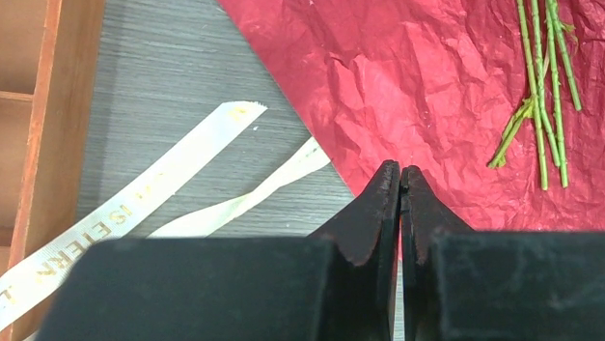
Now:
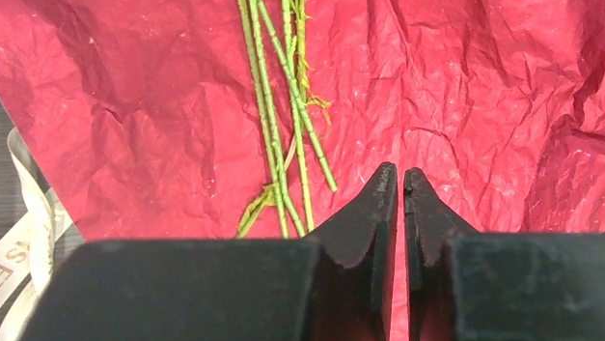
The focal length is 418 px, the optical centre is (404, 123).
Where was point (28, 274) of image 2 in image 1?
hidden
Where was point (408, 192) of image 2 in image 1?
on the gripper
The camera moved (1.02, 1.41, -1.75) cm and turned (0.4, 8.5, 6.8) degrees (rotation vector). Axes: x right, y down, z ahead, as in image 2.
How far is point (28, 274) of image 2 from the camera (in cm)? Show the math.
Match in image 1: hidden, so can't triangulate
Depth by eye ≈ 25.7 cm
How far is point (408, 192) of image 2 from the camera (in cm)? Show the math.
Match in image 1: it moves with the camera, so can't triangulate
Depth by eye ≈ 11.3 cm
